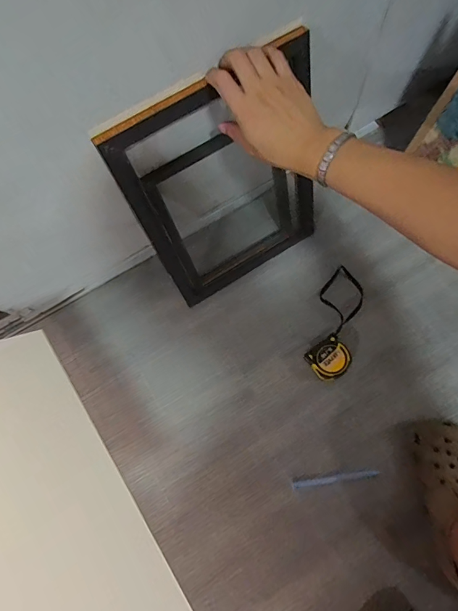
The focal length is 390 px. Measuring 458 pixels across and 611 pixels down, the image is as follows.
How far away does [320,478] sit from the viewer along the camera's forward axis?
643mm

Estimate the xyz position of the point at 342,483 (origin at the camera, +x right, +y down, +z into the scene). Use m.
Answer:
(0.188, 0.294, 0.637)

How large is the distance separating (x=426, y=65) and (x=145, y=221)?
1.995 ft

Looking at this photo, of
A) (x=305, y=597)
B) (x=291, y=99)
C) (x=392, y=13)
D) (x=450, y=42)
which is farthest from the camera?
(x=450, y=42)

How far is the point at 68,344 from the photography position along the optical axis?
0.707 meters

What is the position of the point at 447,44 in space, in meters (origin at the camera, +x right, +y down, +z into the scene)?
(0.376, -0.451, 0.664)

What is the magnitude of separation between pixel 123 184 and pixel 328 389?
0.472 meters

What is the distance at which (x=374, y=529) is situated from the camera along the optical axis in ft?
2.017

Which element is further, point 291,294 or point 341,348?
point 291,294

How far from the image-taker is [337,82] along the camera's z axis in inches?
24.95

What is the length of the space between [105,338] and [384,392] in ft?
1.682

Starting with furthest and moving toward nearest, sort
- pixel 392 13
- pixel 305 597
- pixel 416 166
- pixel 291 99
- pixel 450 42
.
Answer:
pixel 450 42 > pixel 305 597 > pixel 392 13 > pixel 291 99 > pixel 416 166

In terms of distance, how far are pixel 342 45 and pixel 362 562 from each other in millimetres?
791

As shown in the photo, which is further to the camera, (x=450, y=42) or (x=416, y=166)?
(x=450, y=42)

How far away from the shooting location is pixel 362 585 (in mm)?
595

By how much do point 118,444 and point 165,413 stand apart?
0.091 m

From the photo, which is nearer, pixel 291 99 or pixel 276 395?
pixel 291 99

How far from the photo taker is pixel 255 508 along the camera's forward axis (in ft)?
2.101

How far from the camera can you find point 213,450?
667 mm

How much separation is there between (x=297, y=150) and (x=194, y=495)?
551 mm

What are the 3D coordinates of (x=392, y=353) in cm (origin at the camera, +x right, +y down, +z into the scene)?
(29.6, 8.8, 69.6)

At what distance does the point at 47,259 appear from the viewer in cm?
56.8

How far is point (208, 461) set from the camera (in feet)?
2.172
